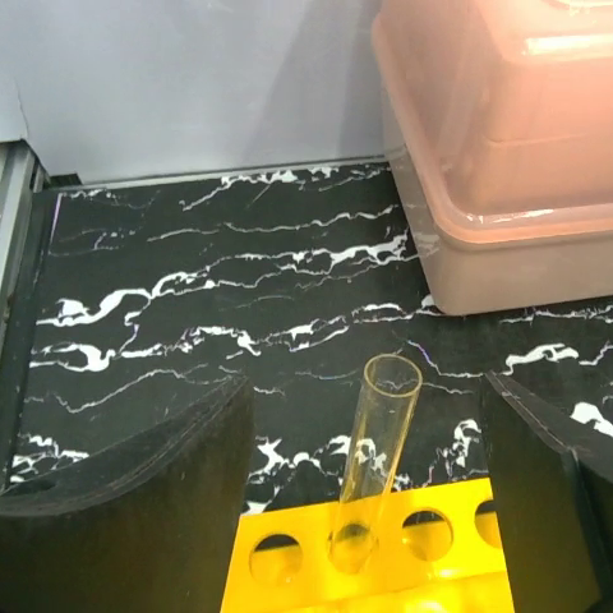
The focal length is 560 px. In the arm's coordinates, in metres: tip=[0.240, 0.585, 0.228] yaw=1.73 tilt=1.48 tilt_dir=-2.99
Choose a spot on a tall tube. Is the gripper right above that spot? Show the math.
Tall tube: at (350, 548)
Going straight down, the gripper lands at: (342, 543)
Gap right in the image: about 0.003 m
Gap up in the image: about -0.022 m
Image right, in the arm's axes = (cos(yaw), sin(yaw)) = (cos(1.73), sin(1.73)) = (-0.159, 0.987)
Image up, in the arm's axes = (-sin(yaw), cos(yaw)) = (-0.987, -0.159)
Move = gap right * image right + gap up * image up = 0.003 * (-0.159, 0.987) + (-0.022) * (-0.987, -0.159) = (0.021, 0.006) m
New position = tip + move = (0.240, 0.585) + (0.021, 0.006) = (0.261, 0.591) m
Distance to move = sqrt(0.021^2 + 0.006^2) = 0.022 m
Lined up (within 0.02 m)? 0.022 >= 0.02, so no
